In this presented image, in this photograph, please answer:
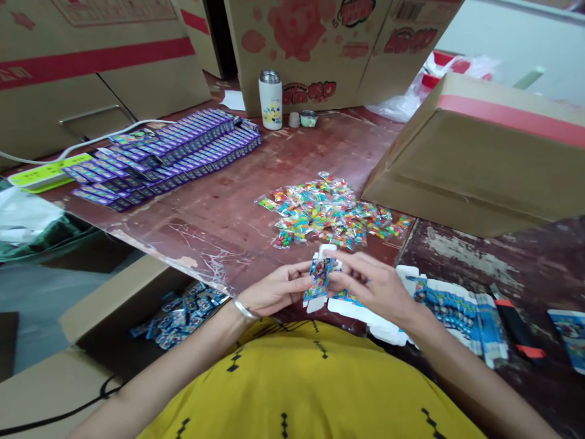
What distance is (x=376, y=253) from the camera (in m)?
0.444

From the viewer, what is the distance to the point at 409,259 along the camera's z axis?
43.6 centimetres

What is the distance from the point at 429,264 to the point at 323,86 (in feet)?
2.744

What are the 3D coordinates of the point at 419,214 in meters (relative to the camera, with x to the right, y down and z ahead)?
(0.350, -0.020, 0.494)

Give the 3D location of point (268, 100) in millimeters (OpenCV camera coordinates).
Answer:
(-69, -467, 571)

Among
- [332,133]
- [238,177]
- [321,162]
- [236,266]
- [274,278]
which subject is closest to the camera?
[274,278]

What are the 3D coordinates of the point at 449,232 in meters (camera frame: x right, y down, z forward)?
(0.435, 0.046, 0.487)

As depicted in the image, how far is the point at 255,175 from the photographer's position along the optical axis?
551 mm

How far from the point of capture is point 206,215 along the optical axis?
474mm

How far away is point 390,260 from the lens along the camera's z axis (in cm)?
43.0

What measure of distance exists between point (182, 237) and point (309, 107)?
75.4cm

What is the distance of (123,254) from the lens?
1072 mm

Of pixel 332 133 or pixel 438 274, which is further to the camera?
pixel 332 133

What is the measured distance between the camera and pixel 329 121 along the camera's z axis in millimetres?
742

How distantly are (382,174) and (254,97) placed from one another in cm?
52.4

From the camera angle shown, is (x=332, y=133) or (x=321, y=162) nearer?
(x=321, y=162)

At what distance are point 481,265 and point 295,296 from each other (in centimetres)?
48.6

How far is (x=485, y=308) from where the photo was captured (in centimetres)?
35.4

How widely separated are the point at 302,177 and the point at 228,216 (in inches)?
9.91

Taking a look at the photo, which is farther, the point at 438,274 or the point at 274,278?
the point at 438,274

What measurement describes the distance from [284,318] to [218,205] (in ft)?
1.175

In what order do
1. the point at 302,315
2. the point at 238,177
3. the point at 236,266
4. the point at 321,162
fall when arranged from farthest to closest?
the point at 321,162 > the point at 238,177 > the point at 236,266 > the point at 302,315

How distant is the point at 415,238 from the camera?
46.9 centimetres
